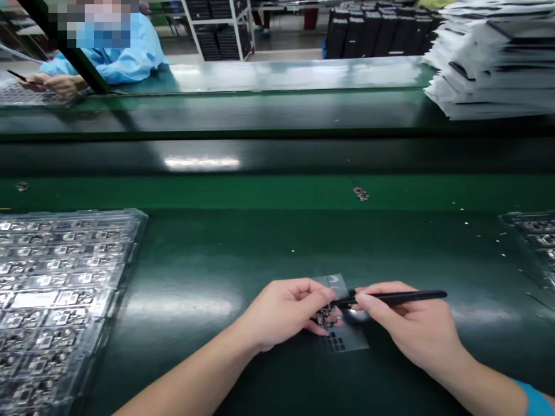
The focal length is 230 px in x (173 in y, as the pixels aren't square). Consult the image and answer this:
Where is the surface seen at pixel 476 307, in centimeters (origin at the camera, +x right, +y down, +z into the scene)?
(26.9, 17.9, 29.6)

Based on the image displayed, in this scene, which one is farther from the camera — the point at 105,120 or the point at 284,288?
the point at 105,120

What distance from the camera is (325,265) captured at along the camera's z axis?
1.139ft

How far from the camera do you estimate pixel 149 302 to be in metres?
0.317

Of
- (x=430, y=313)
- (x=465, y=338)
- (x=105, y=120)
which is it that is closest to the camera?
(x=430, y=313)

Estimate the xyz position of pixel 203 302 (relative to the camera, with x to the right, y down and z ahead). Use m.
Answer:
(-0.106, 0.179, 0.314)

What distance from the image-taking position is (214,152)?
0.584 m

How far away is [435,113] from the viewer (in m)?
0.702

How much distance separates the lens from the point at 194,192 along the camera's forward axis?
0.473m

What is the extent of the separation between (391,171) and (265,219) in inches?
12.89

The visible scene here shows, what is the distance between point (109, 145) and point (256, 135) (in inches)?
16.63

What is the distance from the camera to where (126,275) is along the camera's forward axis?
352mm

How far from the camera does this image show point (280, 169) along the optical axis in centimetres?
51.6

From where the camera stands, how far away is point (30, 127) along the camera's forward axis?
955 millimetres

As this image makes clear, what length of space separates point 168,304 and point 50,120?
1.182 m

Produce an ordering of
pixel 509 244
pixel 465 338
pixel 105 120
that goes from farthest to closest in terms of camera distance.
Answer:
pixel 105 120 → pixel 509 244 → pixel 465 338

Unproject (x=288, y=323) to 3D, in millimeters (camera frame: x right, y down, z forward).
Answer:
(11, 157, 224)

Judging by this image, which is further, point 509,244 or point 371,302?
point 509,244

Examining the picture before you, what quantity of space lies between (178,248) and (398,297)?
0.332 metres

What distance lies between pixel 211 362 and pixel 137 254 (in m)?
0.259

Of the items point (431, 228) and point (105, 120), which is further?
point (105, 120)

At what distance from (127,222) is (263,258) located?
257 millimetres

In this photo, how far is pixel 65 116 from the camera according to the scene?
92.4 cm
